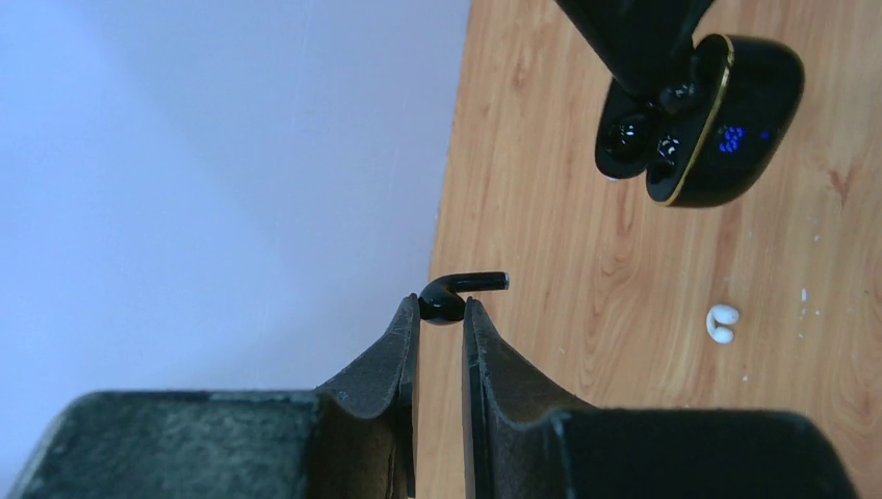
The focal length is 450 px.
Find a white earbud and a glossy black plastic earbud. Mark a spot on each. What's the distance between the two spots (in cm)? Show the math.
White earbud: pixel (724, 314), depth ≈ 32.4 cm
Glossy black plastic earbud: pixel (442, 306), depth ≈ 14.0 cm
Gap in the image plane ≈ 20.4 cm
Depth gap = 32.4 − 14.0 = 18.4 cm
Distance = √(gap in the image plane² + depth gap²) = √(20.4² + 18.4²) = 27.5 cm
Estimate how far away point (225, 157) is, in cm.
55.0
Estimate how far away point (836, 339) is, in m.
0.278
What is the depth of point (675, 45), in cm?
12.9
